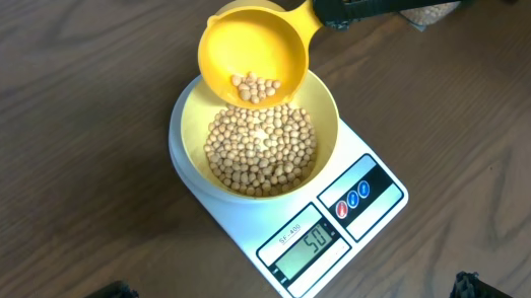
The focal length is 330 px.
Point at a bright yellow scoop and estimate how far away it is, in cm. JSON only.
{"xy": [257, 35], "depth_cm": 19.1}
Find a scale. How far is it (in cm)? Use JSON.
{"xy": [300, 234], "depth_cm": 29.0}
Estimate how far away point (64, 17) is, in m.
0.361
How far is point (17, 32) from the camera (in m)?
0.351
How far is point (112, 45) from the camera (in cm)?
35.5
